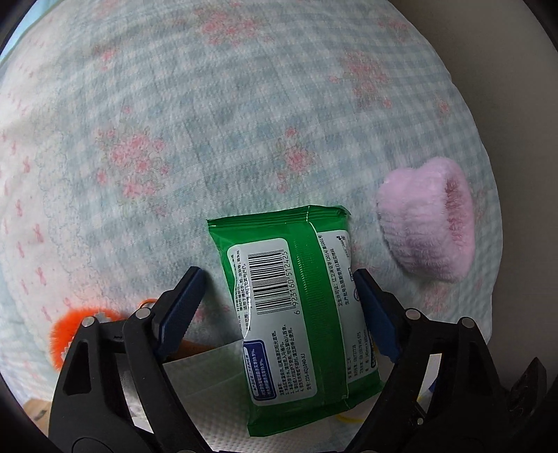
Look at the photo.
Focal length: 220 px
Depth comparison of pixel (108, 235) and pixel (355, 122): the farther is pixel (355, 122).
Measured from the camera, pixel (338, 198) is 105 millimeters away.
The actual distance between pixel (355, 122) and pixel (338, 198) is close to 45 millimeters.
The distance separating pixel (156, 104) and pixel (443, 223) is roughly 146 millimeters.
